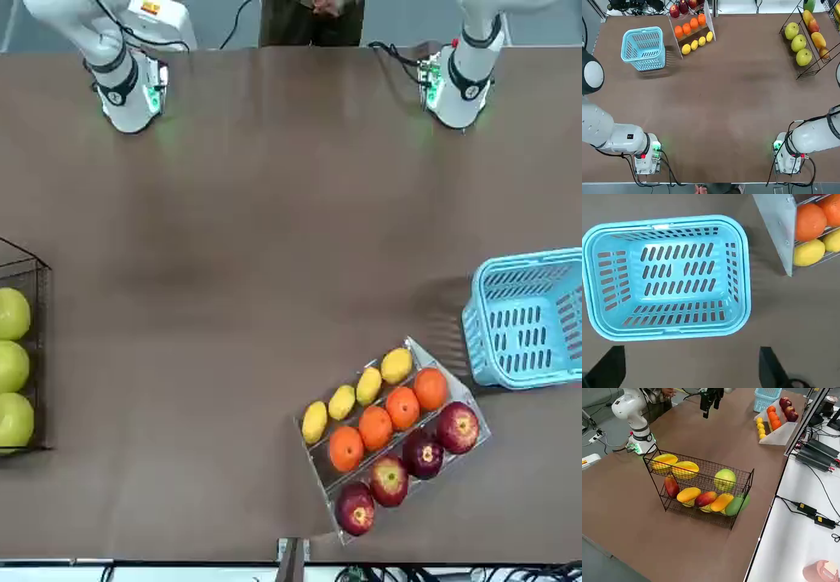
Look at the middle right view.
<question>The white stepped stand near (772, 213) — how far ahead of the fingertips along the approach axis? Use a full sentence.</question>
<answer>For the fingertips to be even with the white stepped stand near (772, 213), the arm must advance 0.368 m.</answer>
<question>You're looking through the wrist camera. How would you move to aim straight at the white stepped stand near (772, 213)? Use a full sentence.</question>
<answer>In the plane normal to the approach direction, the tool must move to align with the white stepped stand near (772, 213) by 0.148 m to the right and 0.143 m up.</answer>
